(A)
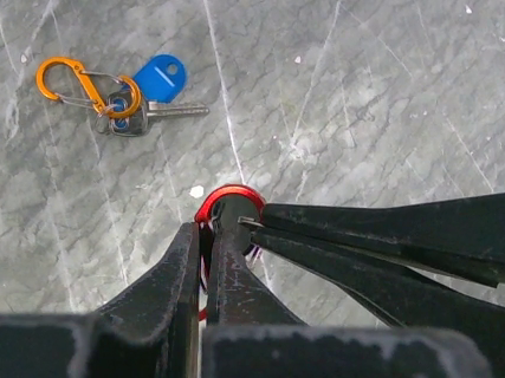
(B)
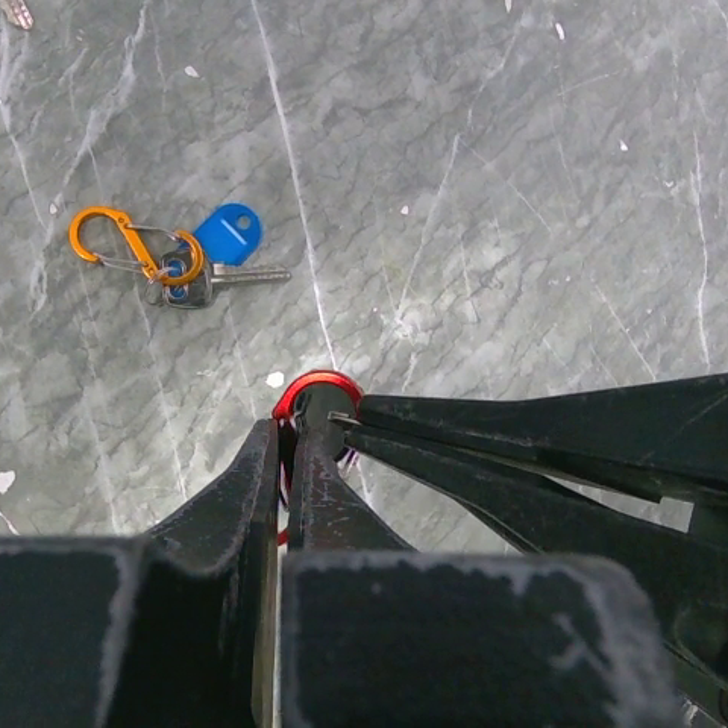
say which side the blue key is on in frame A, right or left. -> Left.
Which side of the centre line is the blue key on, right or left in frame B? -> Left.
